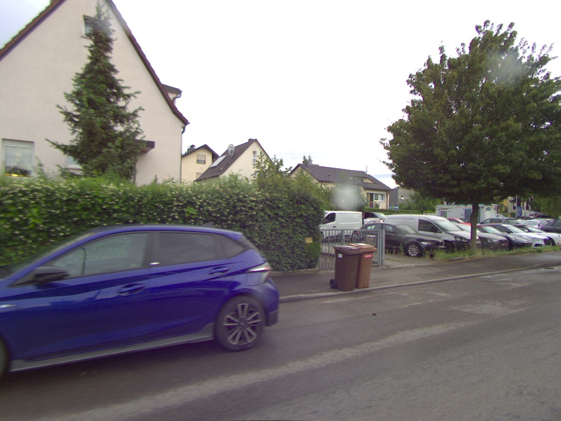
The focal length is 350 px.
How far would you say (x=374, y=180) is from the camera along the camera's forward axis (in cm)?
5373

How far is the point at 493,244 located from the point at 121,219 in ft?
55.2

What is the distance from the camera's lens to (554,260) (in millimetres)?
12802

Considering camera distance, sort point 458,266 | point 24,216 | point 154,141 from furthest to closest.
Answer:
point 154,141
point 458,266
point 24,216

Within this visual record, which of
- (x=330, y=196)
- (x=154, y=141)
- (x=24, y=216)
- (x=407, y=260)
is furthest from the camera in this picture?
(x=330, y=196)

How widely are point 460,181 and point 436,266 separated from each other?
11.6 feet

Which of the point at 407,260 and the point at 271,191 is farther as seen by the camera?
the point at 407,260

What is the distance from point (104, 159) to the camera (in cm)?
763

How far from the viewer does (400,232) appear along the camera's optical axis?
1512cm

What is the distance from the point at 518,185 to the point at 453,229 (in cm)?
363

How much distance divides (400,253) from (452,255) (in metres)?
2.00

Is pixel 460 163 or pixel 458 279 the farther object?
pixel 460 163

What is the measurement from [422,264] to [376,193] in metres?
44.0

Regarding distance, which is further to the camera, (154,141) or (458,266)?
(154,141)

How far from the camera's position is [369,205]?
141 feet

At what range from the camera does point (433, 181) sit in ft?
47.1

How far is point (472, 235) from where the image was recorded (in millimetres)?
14436

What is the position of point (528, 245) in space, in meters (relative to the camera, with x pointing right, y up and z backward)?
(11.43, -1.53, -16.24)

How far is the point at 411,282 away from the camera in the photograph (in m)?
8.34

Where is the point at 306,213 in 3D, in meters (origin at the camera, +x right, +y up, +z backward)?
(0.69, -0.07, -9.07)

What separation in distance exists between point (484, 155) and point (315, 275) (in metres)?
7.79

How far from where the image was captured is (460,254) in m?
13.1

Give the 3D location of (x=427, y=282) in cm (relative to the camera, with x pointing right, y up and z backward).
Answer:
(359, -168, -852)
